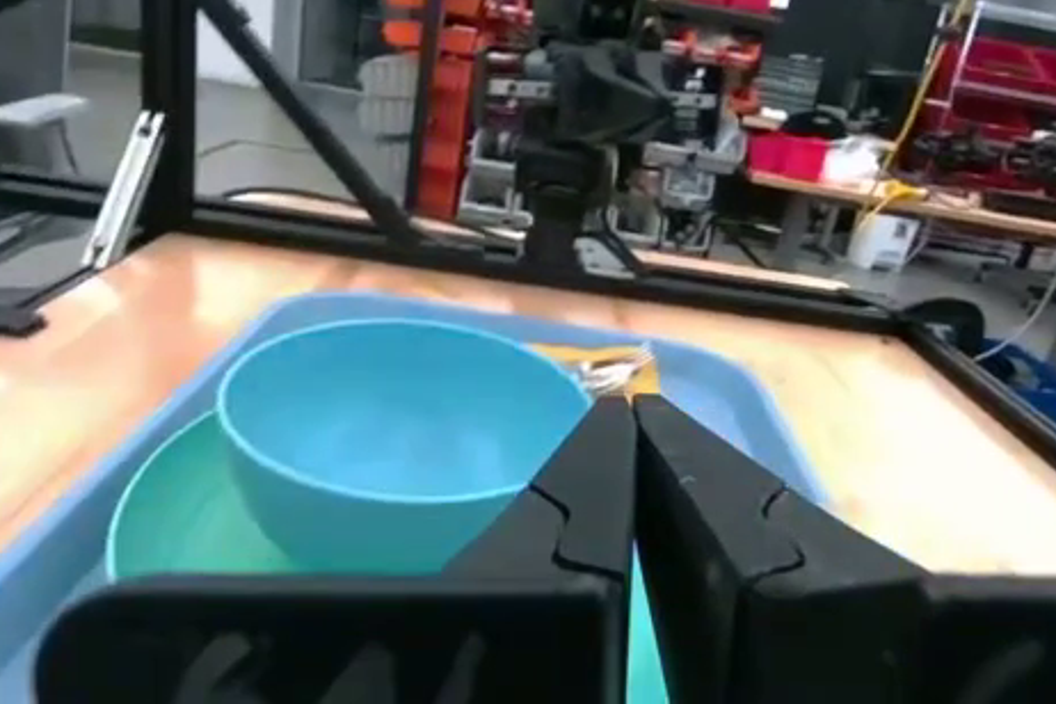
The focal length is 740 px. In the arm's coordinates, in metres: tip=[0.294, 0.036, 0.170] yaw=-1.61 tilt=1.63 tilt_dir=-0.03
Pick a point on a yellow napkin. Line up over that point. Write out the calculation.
Yellow napkin: at (588, 353)
Going straight down, the gripper lands: below the picture
Gap right in the picture ~ 0.036 m
Gap up in the picture ~ 0.398 m
Picture right, in the arm's axes = (cos(yaw), sin(yaw)) = (cos(-1.61), sin(-1.61)) = (-0.039, -0.999)
Picture up, in the arm's axes = (-sin(yaw), cos(yaw)) = (0.999, -0.039)
Move = gap right * picture right + gap up * picture up = 0.036 * (-0.039, -0.999) + 0.398 * (0.999, -0.039) = (0.396, -0.051) m
New position = tip + move = (0.294, 0.036) + (0.396, -0.051) = (0.690, -0.015) m
Distance to move = sqrt(0.396**2 + (-0.051)**2) = 0.399 m
Lined up before the move (within 0.02 m)? 0.399 >= 0.02, so no
